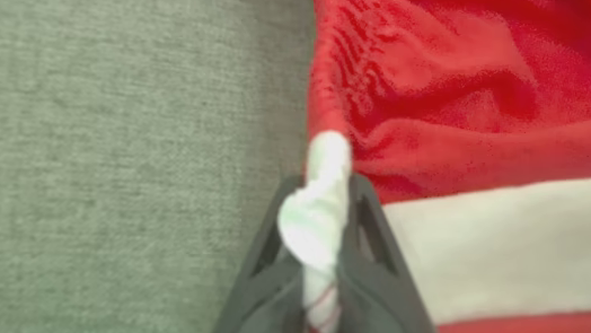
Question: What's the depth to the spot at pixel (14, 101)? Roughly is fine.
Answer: 119 millimeters

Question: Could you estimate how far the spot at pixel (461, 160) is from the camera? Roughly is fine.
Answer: 130 millimeters

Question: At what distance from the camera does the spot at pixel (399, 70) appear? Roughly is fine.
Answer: 132 millimeters

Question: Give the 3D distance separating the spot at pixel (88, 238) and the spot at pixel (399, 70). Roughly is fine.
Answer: 80 millimeters

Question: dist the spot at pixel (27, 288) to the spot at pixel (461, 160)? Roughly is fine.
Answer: 98 millimeters

